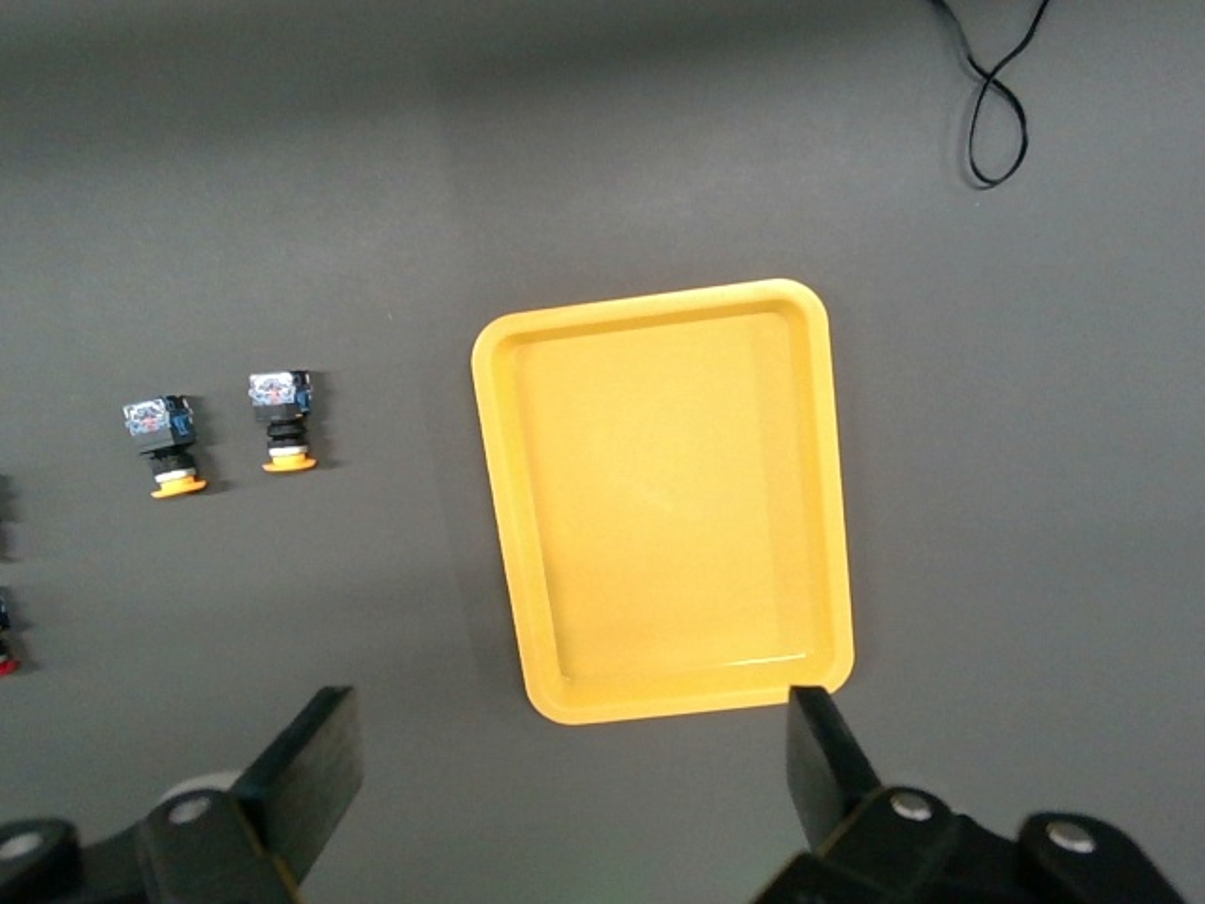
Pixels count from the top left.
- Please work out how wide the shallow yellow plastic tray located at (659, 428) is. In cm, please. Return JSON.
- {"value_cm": 26.3}
